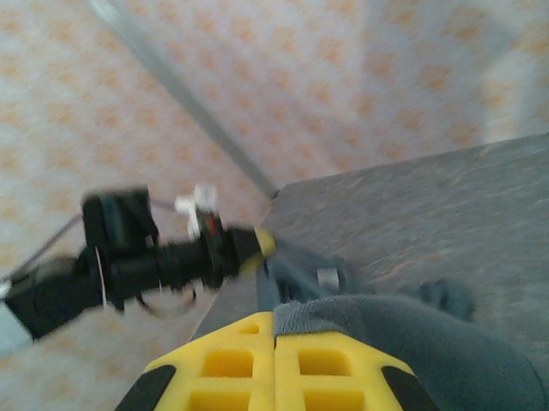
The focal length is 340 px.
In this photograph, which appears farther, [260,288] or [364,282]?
[364,282]

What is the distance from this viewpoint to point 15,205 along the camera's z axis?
2.124 ft

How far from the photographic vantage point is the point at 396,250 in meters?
0.565

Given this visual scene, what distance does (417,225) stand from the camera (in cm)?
57.2

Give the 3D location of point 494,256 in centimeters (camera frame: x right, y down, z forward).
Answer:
(29.2, 7.3, 44.8)

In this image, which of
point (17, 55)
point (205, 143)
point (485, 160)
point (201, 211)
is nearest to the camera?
point (201, 211)

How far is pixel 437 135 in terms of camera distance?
0.639 m

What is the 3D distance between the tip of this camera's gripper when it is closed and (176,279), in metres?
0.316

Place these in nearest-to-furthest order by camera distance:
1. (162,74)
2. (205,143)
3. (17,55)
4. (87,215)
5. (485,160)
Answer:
(87,215), (485,160), (17,55), (162,74), (205,143)

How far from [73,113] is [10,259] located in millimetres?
326

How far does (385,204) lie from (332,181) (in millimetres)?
208

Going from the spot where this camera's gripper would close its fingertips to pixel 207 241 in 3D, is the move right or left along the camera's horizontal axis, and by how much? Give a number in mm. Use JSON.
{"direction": "left", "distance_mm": 84}

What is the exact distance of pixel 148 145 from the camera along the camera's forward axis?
0.832 metres

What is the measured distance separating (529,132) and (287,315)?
2.094 feet

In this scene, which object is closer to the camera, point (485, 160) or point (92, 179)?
point (485, 160)

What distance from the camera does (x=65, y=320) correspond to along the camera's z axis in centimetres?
33.3

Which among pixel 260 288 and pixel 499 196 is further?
pixel 499 196

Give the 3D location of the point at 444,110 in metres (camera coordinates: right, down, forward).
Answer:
(0.297, -0.164, 0.594)

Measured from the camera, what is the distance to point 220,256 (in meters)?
0.391

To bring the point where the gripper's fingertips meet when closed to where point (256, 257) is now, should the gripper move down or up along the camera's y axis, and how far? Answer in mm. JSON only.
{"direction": "down", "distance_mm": 33}

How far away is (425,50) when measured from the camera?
0.532 meters

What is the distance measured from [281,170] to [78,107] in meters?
0.525

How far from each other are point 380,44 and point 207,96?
1.566 ft

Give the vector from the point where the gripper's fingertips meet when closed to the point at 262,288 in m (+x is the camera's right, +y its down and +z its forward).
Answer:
(-0.021, 0.079, 0.350)

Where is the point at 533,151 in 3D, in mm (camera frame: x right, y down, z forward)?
(403, -80, 525)

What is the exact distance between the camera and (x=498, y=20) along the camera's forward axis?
458 millimetres
